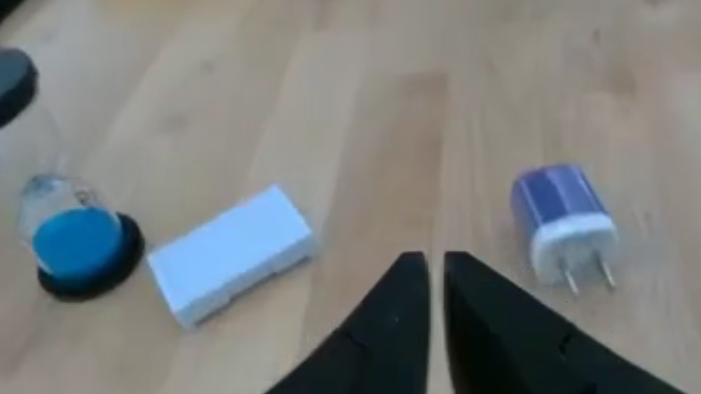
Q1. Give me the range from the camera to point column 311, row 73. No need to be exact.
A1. 35 centimeters

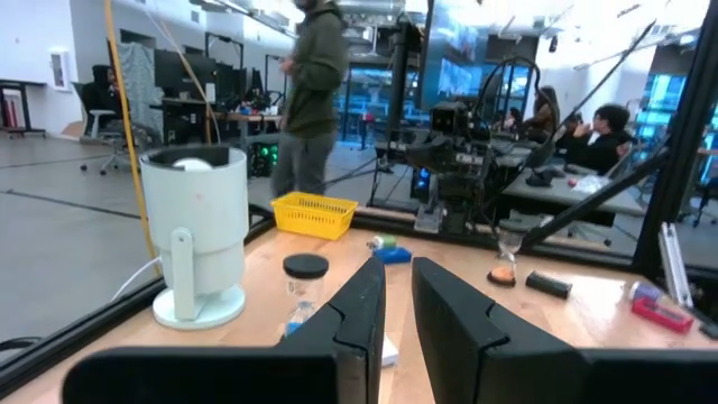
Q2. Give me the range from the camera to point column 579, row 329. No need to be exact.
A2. 47 centimeters

